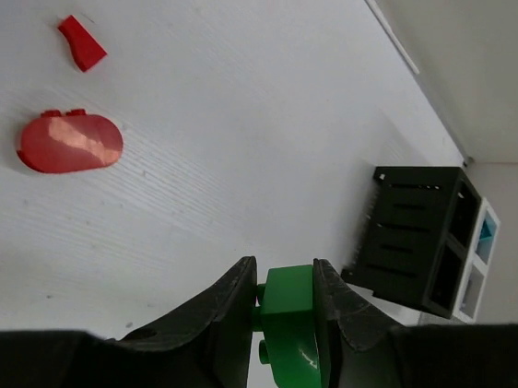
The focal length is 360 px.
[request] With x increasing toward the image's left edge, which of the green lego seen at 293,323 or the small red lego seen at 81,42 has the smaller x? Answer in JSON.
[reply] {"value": "the green lego"}
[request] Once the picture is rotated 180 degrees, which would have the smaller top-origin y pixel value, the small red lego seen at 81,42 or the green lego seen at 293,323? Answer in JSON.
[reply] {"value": "the green lego"}
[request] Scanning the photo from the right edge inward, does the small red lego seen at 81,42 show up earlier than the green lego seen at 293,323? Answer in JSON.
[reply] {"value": "no"}
